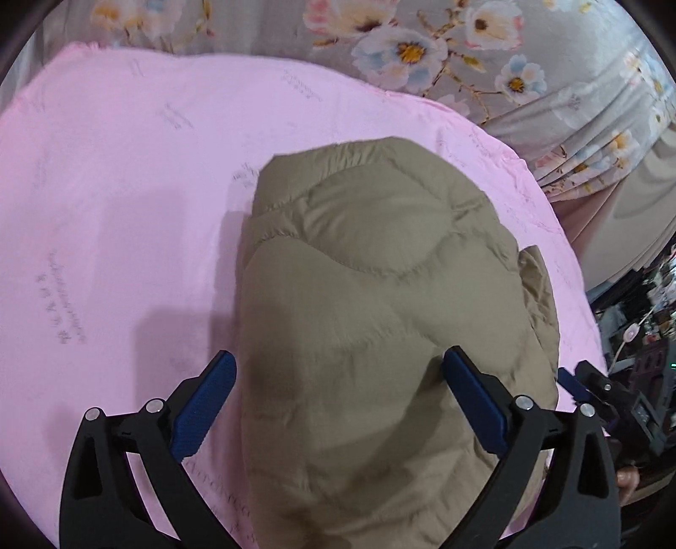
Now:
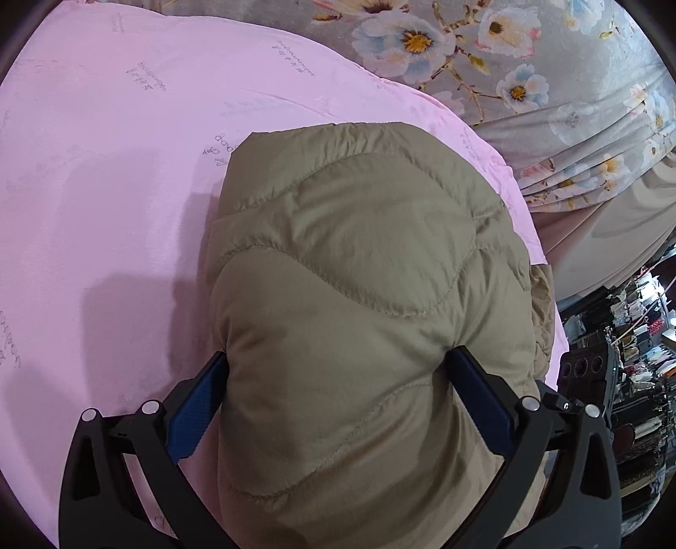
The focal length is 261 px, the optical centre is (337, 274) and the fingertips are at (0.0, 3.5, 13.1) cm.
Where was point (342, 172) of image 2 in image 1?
[340, 181]
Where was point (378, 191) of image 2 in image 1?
[365, 193]
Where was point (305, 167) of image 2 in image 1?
[314, 178]
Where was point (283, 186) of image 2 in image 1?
[297, 193]
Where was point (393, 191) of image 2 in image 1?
[377, 192]
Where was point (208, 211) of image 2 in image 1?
[242, 225]
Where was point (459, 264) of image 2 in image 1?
[434, 242]
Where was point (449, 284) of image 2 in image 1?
[425, 255]
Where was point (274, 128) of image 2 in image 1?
[291, 151]
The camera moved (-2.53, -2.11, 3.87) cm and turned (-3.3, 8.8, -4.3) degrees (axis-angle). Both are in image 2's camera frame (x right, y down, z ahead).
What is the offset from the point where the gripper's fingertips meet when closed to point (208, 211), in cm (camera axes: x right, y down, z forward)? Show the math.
In image 1: (242, 225)
Lens distortion: too large to triangulate
Depth ≈ 16.9 cm
Right of the camera ≈ -9.4 cm
Down from the camera ≈ -4.6 cm
Offset = (right, down, depth) - fingertips = (-9.4, -4.6, 16.9) - (0.0, 3.5, 13.1) = (-9.4, -8.1, 3.8) cm
Would the fingertips close on that exact spot? no
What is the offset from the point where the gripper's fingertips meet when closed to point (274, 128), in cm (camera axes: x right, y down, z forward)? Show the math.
In image 1: (291, 151)
Lens distortion: too large to triangulate
Depth ≈ 24.7 cm
Right of the camera ≈ -7.0 cm
Down from the camera ≈ -16.0 cm
Offset = (right, down, depth) - fingertips = (-7.0, -16.0, 24.7) - (0.0, 3.5, 13.1) = (-7.0, -19.5, 11.6) cm
Would the fingertips close on that exact spot? no
